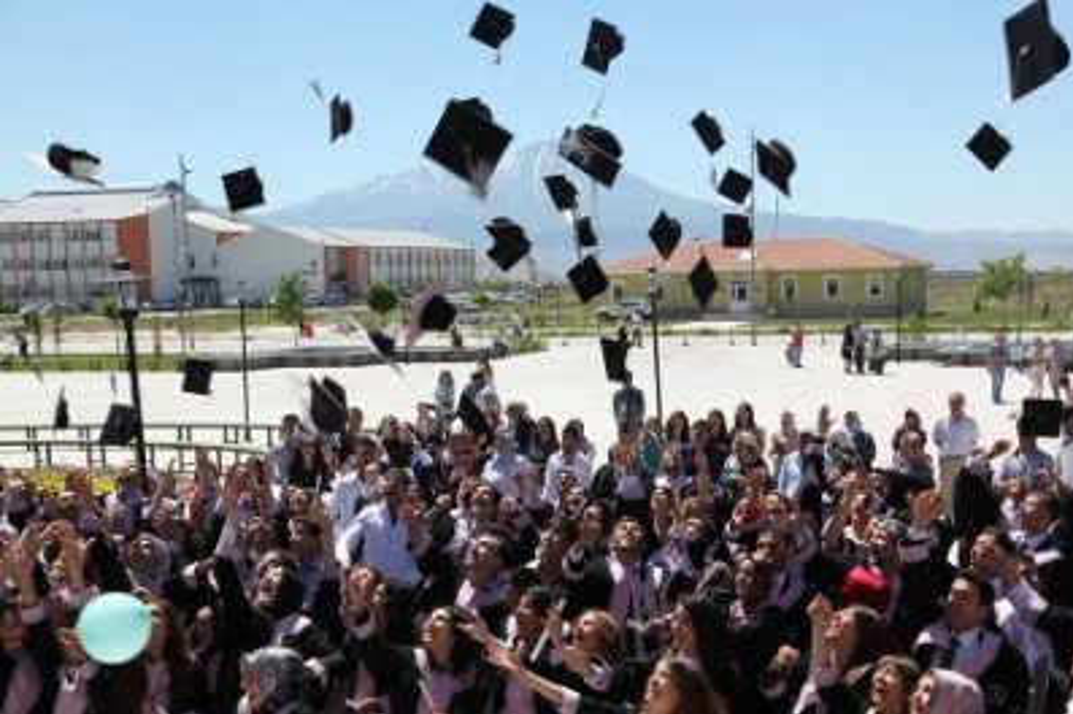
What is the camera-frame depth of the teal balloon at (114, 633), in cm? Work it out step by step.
Opposite edges: (75, 627), (153, 627)
Physical size across the view ≈ 26.0 cm
Size in pixels = 153 - 75 = 78 px
Focal length ≈ 1460 px
Depth = focal length · physical size / size in pixels = 1460 · 26.0 / 78 = 486.7 cm
